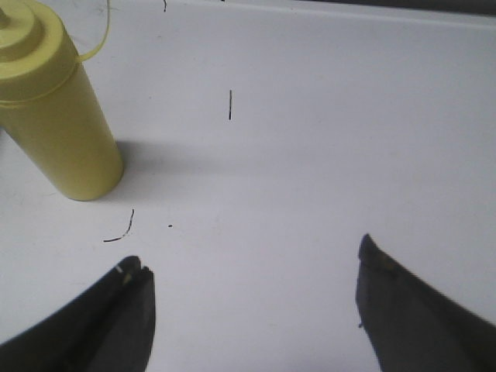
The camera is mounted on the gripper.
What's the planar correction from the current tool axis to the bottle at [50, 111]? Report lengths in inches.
left: 4.7 inches / up: 1.1 inches

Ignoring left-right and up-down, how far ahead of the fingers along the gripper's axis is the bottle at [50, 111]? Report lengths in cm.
12.9 centimetres

